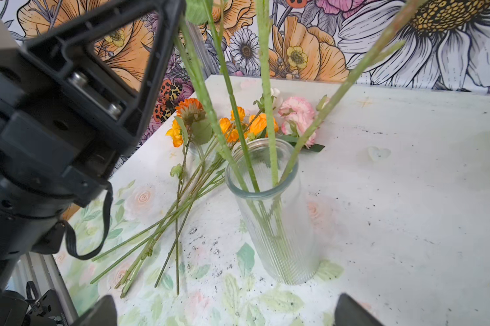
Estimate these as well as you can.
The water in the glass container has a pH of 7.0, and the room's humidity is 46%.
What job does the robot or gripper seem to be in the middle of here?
It seems to be arranging flowers by putting stems into a vase.
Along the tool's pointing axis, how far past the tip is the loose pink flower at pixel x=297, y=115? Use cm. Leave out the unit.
36.4
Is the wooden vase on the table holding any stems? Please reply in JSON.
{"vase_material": "clear glass, not wood", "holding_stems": true}
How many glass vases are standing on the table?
There is one glass vase on the table.
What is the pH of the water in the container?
The water's pH is 7.0.
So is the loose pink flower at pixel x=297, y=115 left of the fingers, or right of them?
right
